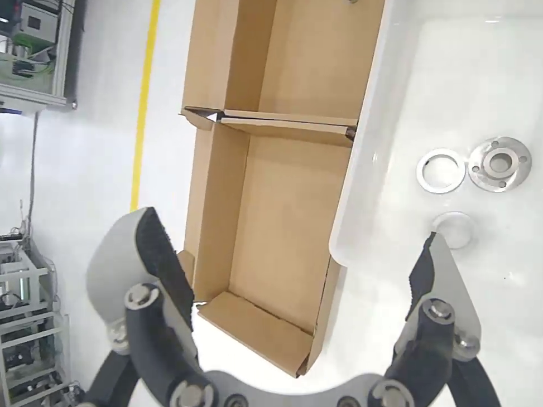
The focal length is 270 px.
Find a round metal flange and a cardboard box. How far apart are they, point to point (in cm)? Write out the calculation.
Round metal flange: at (500, 162), depth ≈ 26.1 cm
Cardboard box: at (279, 62), depth ≈ 40.6 cm
Offset in the image plane ≈ 29.6 cm
Depth offset = 40.6 − 26.1 = 14.5 cm
Distance = √(offset in the image plane² + depth offset²) = √(29.6² + 14.5²) = 33.0 cm
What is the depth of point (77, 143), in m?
2.361
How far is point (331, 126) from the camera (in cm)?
29.8
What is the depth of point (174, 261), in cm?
10.7
